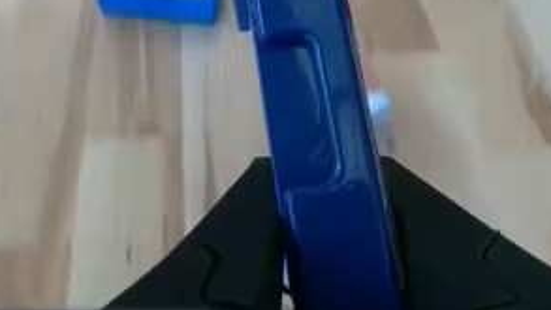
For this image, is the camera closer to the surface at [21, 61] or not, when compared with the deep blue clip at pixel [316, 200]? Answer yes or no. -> No
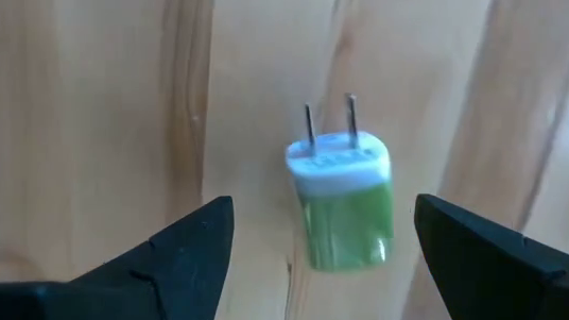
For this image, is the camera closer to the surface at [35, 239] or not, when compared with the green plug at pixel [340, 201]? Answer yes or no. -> No
